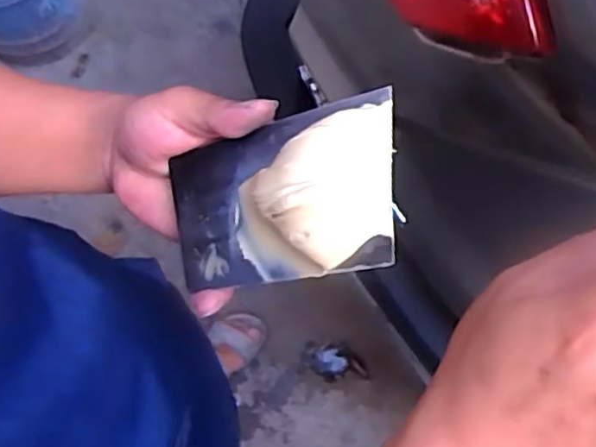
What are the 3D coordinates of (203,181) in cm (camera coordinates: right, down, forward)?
(-4.8, -2.1, 35.6)

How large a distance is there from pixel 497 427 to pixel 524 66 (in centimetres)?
18.1

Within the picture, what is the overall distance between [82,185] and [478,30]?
243 mm

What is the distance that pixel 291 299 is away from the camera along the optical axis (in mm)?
1464

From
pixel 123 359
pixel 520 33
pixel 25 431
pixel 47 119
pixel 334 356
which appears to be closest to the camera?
pixel 25 431

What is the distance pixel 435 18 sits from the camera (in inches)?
15.19

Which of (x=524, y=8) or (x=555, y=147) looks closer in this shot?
(x=524, y=8)

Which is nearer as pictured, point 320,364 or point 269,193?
point 269,193

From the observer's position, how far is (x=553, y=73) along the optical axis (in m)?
0.327

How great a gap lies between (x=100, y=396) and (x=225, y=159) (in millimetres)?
128

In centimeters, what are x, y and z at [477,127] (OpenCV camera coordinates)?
(11.3, -6.1, 43.1)

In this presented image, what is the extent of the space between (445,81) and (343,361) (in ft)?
3.411

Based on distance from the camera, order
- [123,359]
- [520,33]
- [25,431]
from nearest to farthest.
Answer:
1. [25,431]
2. [520,33]
3. [123,359]

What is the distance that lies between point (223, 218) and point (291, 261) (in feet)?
0.160

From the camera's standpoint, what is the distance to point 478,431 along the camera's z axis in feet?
0.899

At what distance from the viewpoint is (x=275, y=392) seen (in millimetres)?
1400

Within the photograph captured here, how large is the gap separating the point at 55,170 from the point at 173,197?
0.079m

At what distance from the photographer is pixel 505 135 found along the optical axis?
0.404m

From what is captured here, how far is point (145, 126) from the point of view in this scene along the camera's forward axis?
354mm

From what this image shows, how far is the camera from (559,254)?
289 mm

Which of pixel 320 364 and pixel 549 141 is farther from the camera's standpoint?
pixel 320 364

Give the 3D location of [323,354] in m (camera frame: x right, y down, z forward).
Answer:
(0.052, 0.267, 1.415)

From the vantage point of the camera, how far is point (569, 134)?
34.9cm
